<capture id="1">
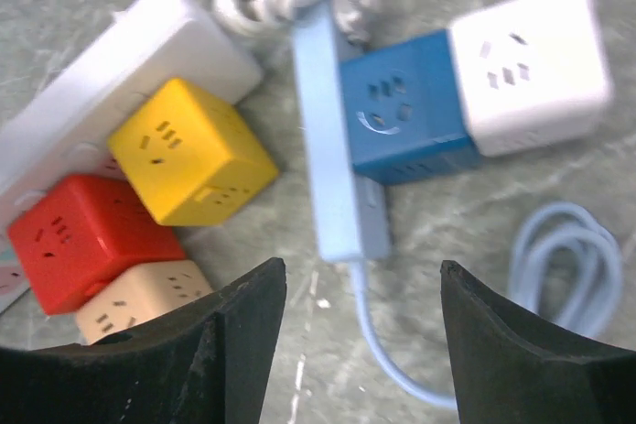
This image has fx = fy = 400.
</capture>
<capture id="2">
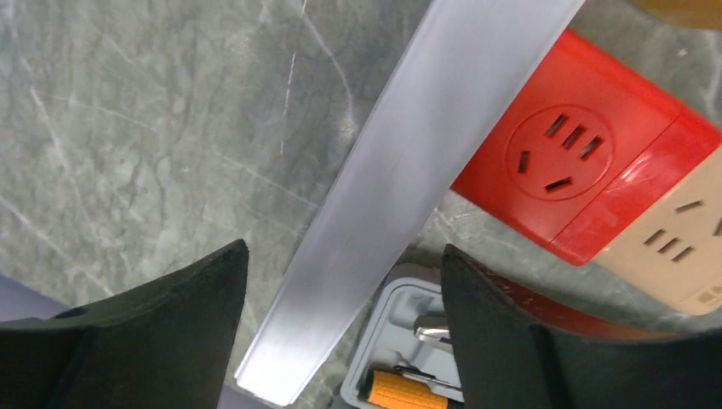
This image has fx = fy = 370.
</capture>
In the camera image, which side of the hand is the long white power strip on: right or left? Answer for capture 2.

right

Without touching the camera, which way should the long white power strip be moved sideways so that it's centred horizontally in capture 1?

right

